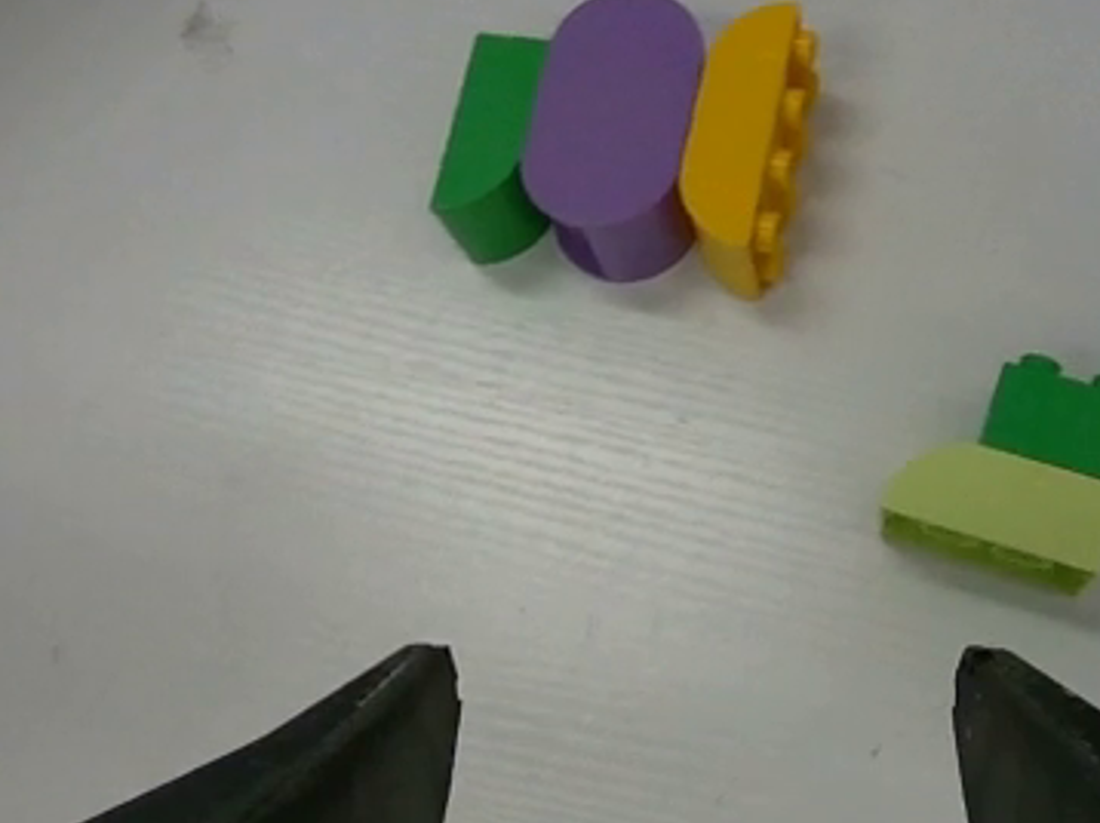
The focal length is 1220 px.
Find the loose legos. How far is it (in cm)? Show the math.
Position in the image: (619, 127)
Endpoints: (528, 128), (688, 139)
Size in pixels = √((688 − 528)² + (139 − 128)²) = 160 px
Physical size ≈ 3.8 cm
Distance from the camera = focal length × physical size / size in pixels = 1220 × 3.8 / 160 = 29.0 cm
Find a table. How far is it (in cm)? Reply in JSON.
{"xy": [188, 449], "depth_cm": 31.0}
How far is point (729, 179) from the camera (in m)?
0.271
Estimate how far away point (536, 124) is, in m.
0.282
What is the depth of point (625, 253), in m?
0.287
